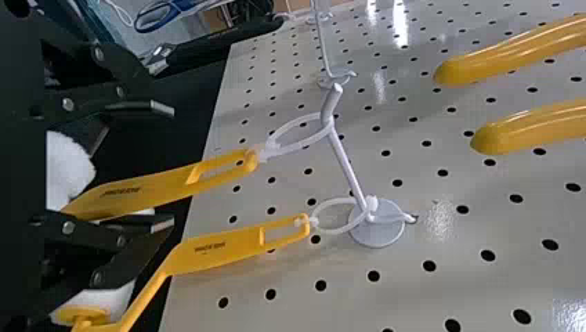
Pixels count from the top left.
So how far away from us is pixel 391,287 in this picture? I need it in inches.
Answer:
I'd say 6.1 inches.
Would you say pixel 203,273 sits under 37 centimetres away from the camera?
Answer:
yes
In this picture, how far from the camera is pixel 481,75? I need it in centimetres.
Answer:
That's 12.1 centimetres.
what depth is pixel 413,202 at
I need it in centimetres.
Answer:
Its depth is about 18.5 centimetres.
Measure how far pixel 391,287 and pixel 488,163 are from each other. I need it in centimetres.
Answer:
It's about 10.5 centimetres.
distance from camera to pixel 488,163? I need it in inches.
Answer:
It's about 7.6 inches away.
